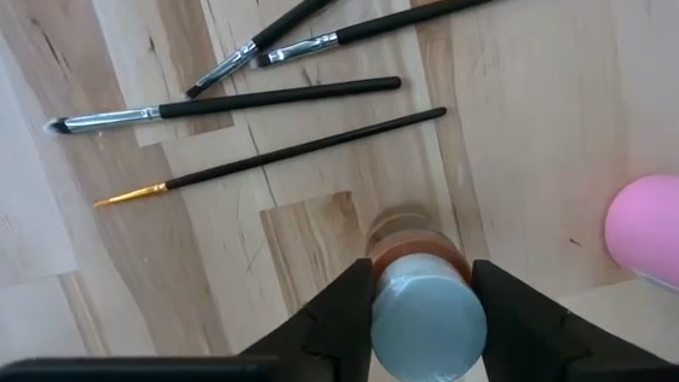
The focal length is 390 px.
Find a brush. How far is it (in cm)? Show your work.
Position in the image: (65, 125)
Edges: (44, 128), (400, 82)
Size in the image = sqrt((400 - 44)^2 + (128 - 82)^2) = 359 px
Actual size ≈ 15.7 cm
Distance from the camera = focal length * actual size / size in the image = 390 * 15.7 / 359 = 17.1 cm
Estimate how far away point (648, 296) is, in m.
0.197
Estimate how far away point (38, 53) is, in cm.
16.5
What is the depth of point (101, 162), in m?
0.173
